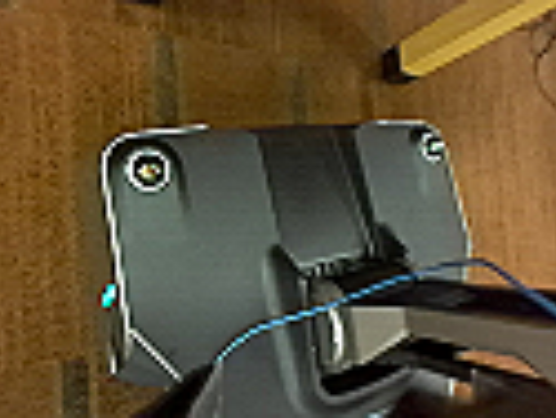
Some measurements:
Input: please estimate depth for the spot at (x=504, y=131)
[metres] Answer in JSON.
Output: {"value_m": 1.409}
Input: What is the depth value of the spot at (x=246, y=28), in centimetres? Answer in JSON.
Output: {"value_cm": 94.4}
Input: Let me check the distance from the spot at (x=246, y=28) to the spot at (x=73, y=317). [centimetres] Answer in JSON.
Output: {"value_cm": 71.9}
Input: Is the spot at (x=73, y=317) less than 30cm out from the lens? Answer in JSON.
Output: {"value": false}
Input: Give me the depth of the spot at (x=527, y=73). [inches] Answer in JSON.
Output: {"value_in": 59.3}
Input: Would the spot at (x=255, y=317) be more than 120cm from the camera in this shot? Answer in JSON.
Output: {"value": false}
